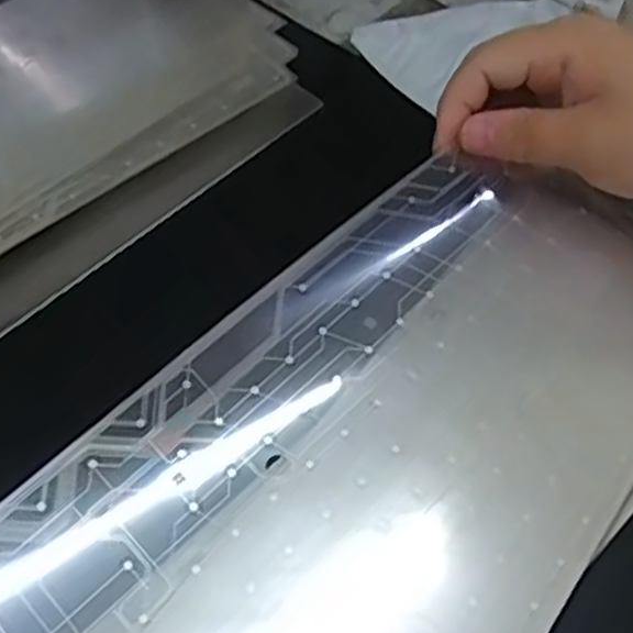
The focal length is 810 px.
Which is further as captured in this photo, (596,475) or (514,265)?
(514,265)

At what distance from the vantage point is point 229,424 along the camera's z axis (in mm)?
322

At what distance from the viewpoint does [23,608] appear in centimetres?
29.2

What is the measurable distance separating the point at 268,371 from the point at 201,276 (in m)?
0.346

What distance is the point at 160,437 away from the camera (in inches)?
12.45

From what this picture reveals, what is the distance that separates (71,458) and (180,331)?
1.170 ft

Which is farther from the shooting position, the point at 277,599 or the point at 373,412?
the point at 373,412

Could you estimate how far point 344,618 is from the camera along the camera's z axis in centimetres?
28.3

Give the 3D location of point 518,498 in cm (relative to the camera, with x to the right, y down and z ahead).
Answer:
(7.6, 6.8, 30.2)

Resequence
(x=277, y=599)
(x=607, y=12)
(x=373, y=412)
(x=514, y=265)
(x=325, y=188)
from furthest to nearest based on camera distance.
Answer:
1. (x=325, y=188)
2. (x=607, y=12)
3. (x=514, y=265)
4. (x=373, y=412)
5. (x=277, y=599)

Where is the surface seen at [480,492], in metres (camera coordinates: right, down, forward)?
(0.062, 0.066, 0.302)

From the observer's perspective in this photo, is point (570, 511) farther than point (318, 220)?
No

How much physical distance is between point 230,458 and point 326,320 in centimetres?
6.9

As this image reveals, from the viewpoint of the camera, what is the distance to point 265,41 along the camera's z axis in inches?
17.50

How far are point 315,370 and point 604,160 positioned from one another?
0.145 m

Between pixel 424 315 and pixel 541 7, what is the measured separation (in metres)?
0.213

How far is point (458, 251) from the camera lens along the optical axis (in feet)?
1.173

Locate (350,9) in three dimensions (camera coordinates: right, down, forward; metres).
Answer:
(0.021, -0.188, 0.490)

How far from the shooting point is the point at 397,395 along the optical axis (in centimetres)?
32.7

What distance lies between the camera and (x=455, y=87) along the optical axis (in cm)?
33.9

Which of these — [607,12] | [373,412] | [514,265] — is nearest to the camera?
[373,412]

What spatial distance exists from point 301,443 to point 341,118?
0.366 metres

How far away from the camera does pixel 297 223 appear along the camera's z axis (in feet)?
2.169
